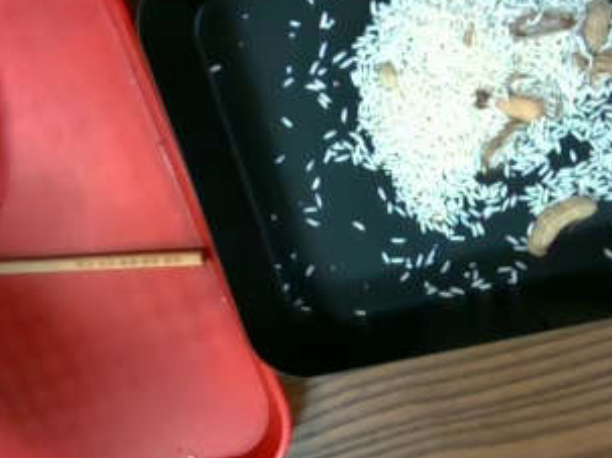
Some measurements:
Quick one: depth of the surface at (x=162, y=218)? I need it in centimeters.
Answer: 33.5 centimeters.
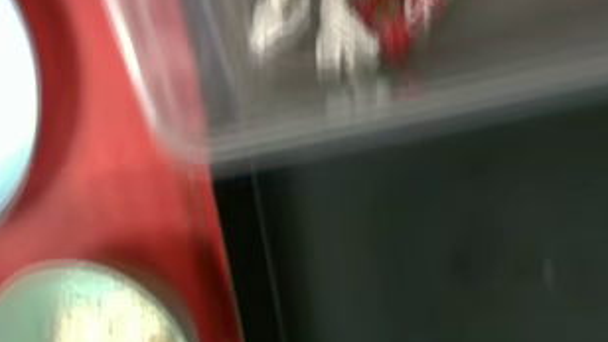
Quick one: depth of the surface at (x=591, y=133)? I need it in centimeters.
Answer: 29.8 centimeters.
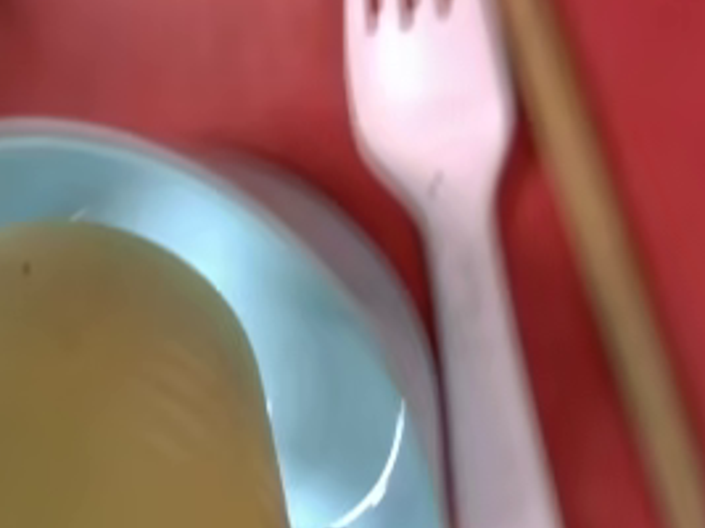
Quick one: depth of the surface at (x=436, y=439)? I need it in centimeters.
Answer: 16.2 centimeters.
